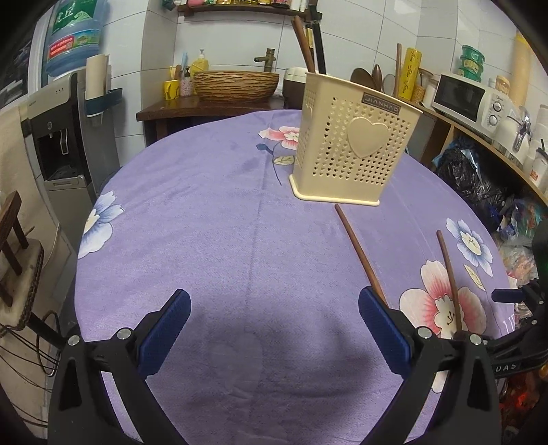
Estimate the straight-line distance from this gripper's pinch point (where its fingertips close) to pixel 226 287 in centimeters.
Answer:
5.0

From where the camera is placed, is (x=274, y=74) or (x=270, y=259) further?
(x=274, y=74)

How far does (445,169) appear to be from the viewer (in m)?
0.612

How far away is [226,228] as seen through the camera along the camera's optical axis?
20.7 centimetres

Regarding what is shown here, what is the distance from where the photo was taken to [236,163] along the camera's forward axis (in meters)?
0.311

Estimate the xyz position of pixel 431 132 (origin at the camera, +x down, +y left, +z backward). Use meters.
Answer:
(-0.552, -0.880, -0.846)

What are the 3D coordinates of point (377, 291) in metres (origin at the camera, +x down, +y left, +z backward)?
(0.058, -0.096, -0.175)

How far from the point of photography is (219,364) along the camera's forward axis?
0.380 ft

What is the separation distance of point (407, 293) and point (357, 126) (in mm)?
184

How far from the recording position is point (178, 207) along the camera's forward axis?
22.0cm

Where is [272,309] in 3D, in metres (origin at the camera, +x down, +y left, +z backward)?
(0.061, 0.002, -0.153)

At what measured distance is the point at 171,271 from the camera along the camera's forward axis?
161mm

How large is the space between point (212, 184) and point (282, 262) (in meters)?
0.144

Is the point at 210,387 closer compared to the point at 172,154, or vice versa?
the point at 210,387

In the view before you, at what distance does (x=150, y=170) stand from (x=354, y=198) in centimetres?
30.1

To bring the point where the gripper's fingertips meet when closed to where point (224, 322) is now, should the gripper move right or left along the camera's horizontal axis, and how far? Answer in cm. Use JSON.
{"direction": "left", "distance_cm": 3.7}

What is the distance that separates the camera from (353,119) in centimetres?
19.1

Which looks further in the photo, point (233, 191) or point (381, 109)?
point (233, 191)

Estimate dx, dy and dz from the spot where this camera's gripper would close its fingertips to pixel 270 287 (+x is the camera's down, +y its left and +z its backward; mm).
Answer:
(12, 3, -36)

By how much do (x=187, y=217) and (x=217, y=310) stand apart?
0.361 ft

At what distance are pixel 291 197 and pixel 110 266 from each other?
0.724 feet

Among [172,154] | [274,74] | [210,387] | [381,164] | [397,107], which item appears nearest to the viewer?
[210,387]

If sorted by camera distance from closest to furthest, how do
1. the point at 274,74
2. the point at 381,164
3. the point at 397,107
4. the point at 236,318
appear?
the point at 236,318 < the point at 397,107 < the point at 381,164 < the point at 274,74

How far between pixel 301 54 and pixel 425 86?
0.741 metres

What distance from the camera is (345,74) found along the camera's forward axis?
959 millimetres

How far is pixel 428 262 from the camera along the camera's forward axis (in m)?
0.213

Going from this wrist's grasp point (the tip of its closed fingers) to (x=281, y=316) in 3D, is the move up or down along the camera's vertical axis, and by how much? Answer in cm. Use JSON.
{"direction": "down", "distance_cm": 3.0}
